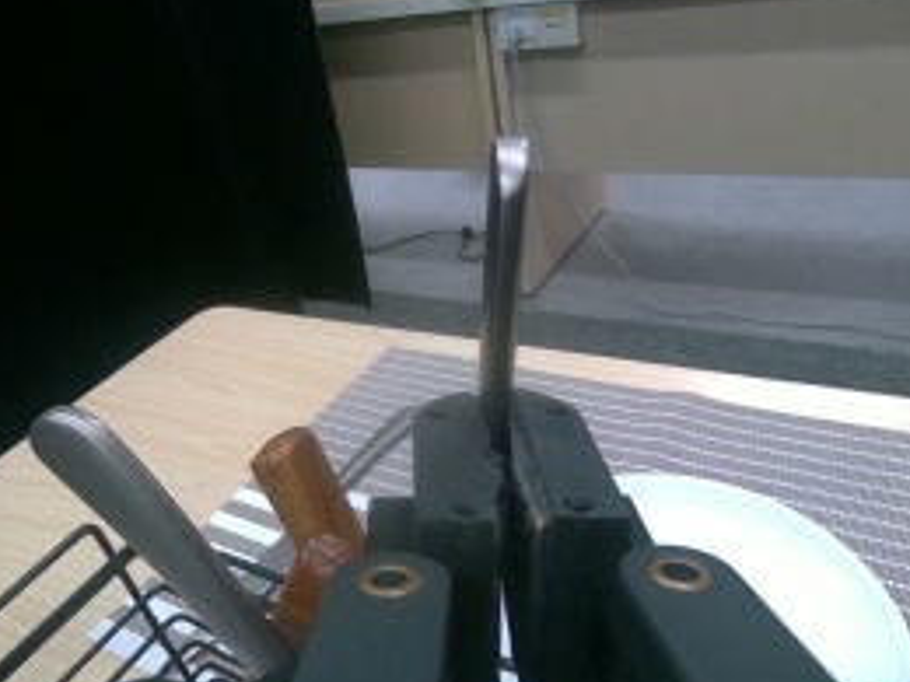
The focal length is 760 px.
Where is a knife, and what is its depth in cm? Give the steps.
Location: (82, 452)
Opposite edges: (144, 557), (184, 518)
Span in pixels = √((184 − 144)² + (557 − 518)²) = 56 px
True span ≈ 1.1 cm
Depth = focal length × true span ÷ span in pixels = 760 × 1.1 ÷ 56 = 14.9 cm
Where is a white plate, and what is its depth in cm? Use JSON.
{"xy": [803, 571], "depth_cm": 34.6}
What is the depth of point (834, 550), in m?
0.34
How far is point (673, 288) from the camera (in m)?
1.86
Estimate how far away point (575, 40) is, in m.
1.49
